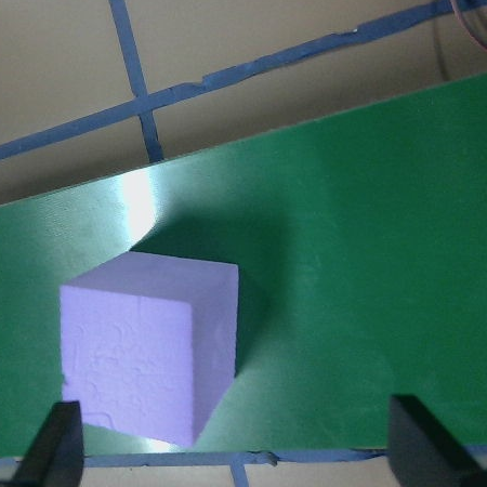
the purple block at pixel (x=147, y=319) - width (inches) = 3
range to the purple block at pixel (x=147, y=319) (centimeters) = 19
